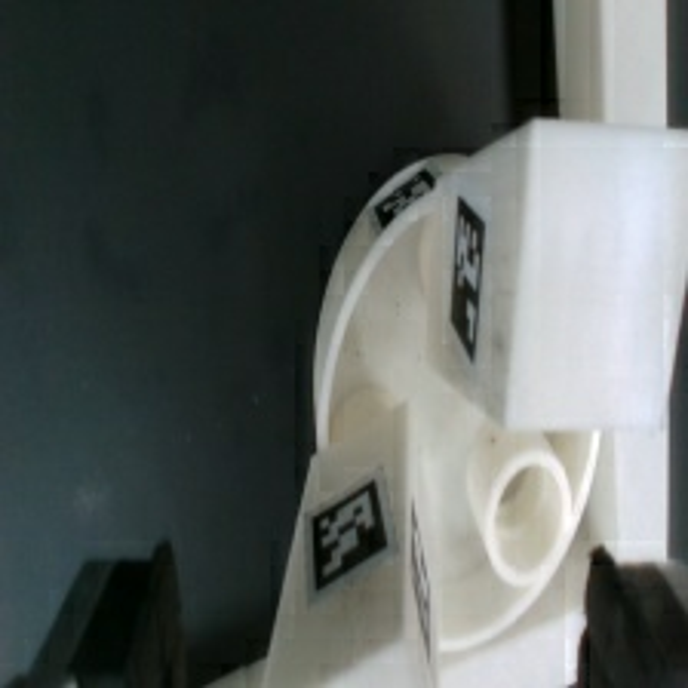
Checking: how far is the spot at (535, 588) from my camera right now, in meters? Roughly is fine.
About 0.19 m
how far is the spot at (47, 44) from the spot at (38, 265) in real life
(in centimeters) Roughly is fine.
About 4 cm
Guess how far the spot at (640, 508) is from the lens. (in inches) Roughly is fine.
About 7 in
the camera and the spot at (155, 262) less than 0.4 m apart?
Yep
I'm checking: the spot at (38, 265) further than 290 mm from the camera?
Nope
